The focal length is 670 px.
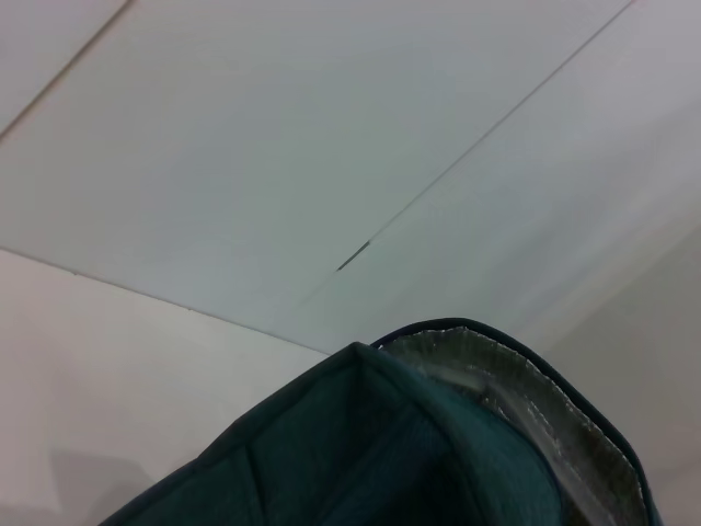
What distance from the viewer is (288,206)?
0.551 meters

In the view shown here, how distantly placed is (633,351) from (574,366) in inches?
5.27

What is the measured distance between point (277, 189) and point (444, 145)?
7.10 inches

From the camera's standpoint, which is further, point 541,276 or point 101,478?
point 541,276

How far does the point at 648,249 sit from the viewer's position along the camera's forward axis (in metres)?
1.391

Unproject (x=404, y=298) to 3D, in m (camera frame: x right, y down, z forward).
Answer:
(0.077, 0.041, 0.842)

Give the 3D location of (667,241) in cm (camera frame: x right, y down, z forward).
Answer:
(68.8, -5.2, 143.2)

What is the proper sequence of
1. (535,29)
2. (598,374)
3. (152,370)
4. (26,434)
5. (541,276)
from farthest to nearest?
(598,374), (541,276), (535,29), (152,370), (26,434)

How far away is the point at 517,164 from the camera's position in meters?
0.737

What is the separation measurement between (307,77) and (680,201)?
40.17 inches

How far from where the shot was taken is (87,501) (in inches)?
12.54

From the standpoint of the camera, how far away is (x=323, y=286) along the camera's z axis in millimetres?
694

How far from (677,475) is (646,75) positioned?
105.4 cm

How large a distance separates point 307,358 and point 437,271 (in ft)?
0.659

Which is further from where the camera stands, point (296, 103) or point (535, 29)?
point (535, 29)

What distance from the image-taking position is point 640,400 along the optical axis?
1.520m

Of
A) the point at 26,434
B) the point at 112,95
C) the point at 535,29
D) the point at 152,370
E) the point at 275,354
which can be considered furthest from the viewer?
the point at 275,354

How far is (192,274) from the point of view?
0.546 meters

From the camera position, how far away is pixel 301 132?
49.0 cm

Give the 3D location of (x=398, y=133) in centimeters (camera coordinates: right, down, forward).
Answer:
(4.6, -11.2, 56.1)

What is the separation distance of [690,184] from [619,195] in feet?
0.880

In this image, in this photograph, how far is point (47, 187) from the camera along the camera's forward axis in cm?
39.9

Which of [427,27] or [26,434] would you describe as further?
[427,27]
